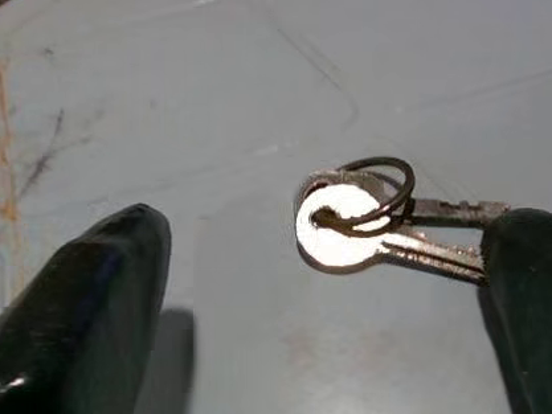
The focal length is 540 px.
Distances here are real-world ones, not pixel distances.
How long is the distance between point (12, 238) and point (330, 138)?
0.314 ft

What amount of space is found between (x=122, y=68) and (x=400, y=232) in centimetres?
13.6

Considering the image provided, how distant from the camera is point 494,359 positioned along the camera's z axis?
10.5 centimetres

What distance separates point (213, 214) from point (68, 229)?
42mm

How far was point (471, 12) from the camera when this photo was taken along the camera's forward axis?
199 mm

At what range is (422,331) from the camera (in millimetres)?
112

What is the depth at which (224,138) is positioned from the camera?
16.8cm

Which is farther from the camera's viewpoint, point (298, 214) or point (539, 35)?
point (539, 35)

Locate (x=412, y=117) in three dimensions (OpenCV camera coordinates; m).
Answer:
(0.041, -0.027, 0.161)

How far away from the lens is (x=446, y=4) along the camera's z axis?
0.676ft

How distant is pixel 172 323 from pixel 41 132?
10.1cm

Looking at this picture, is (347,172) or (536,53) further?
(536,53)

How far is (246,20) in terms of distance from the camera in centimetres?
22.2

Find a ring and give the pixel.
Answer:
[384, 222]

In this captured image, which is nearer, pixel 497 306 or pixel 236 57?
pixel 497 306

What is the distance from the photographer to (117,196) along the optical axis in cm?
15.7

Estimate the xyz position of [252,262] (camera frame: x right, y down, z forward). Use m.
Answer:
(-0.006, 0.014, 0.131)

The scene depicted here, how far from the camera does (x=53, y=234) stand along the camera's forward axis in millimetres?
150
